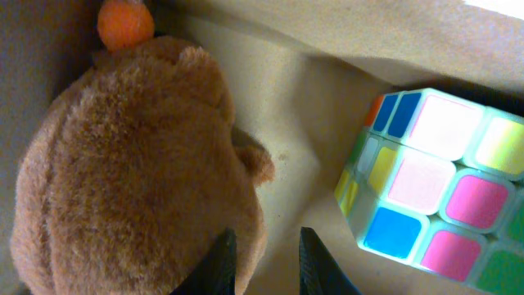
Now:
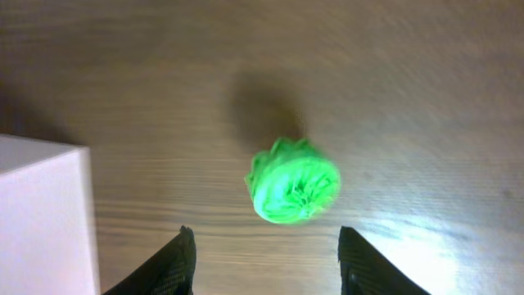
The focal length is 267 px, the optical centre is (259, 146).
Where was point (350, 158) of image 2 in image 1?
out of view
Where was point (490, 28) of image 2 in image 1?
out of view
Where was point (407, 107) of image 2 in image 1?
out of view
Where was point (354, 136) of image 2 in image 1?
out of view
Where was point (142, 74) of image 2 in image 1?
out of view
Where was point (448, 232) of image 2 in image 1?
out of view
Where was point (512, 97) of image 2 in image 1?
out of view
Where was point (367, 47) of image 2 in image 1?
out of view
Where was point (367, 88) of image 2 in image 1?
out of view
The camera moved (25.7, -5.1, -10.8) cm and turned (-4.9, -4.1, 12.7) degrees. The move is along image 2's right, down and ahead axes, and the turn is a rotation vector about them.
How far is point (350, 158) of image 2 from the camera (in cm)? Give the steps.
Same point in image 1: out of view, so can't triangulate
Depth by eye: about 19.6 cm
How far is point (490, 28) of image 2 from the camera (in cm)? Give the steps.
Same point in image 1: out of view, so can't triangulate
Depth by eye: about 16.3 cm
